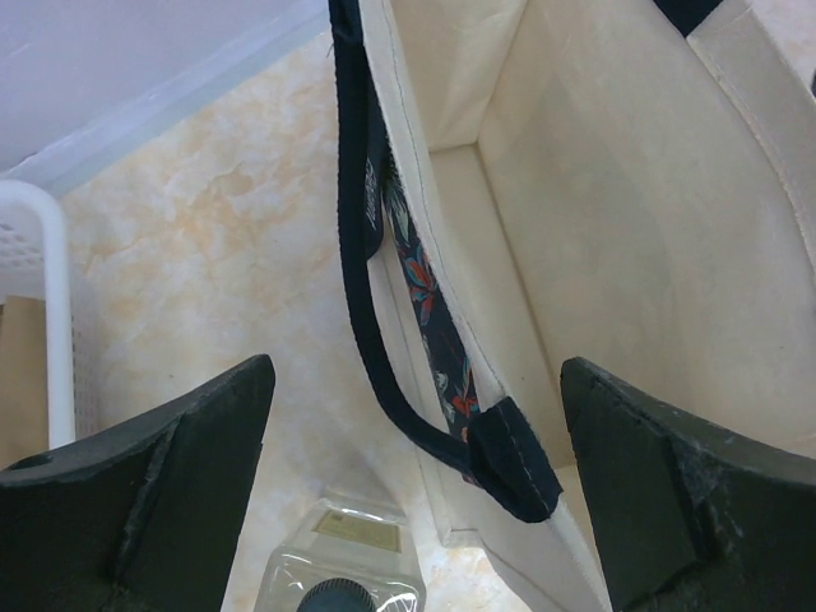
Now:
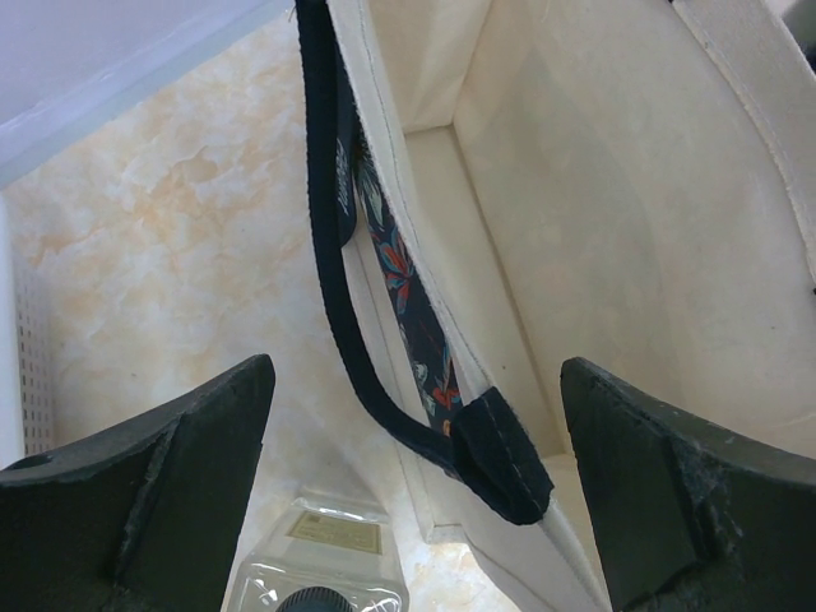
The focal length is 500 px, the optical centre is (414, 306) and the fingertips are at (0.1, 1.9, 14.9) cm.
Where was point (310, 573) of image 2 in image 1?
[334, 565]
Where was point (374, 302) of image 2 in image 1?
[399, 315]
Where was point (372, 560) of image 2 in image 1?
[392, 557]
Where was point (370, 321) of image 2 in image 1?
[394, 333]
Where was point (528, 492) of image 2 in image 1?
[537, 493]
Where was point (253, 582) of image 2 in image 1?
[282, 571]
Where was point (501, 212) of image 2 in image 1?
[523, 229]
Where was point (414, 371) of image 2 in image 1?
[435, 380]
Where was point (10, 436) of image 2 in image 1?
[65, 430]
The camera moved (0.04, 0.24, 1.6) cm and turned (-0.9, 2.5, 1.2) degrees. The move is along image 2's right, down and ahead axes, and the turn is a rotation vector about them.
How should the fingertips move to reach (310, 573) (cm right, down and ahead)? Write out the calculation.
Same point in image 1: (334, 565)
Lens distortion: small
With the camera's turn undone = (334, 565) rotated by (0.9, -2.5, -1.2) degrees = (318, 559)
Disparity in y = 559 - 573 = -14 px
Pixels from centre = 559 - 306 = 253 px
Depth = (focal length * move down - pixels from centre * move ahead) / disparity = (500 * 0.24 - 253 * 1.6) / (-14) = (120 - 404.8) / (-14) = -284.8 / (-14) = 20.3 cm
Right of the camera = (x - centre x) * depth / focal length = (310 - 414) * 20.3 / 500 = -4.2 cm
Down from the camera = (y - centre y) * depth / focal length = (573 - 306) * 20.3 / 500 = 10.8 cm
From the fingertips = (right, down, depth) - fingertips = (-4.2, 10.8, 20.3) - (0.1, 1.9, 14.9) = (-4.3, 8.9, 5.4) cm
Between the fingers? no
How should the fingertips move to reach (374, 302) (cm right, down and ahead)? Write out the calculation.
Same point in image 1: (399, 315)
Lens distortion: small
With the camera's turn undone = (399, 315) rotated by (0.9, -2.5, -1.2) degrees = (377, 308)
Disparity in y = 308 - 302 = 6 px, too small to triangulate
Depth: about 38.6 cm
Right of the camera = (x - centre x) * depth / focal length = (374 - 414) * 38.6 / 500 = -3.1 cm
Down from the camera = (y - centre y) * depth / focal length = (302 - 306) * 38.6 / 500 = -0.3 cm
From the fingertips = (right, down, depth) - fingertips = (-3.1, -0.3, 38.6) - (0.1, 1.9, 14.9) = (-3.2, -2.2, 23.7) cm
Between the fingers? no
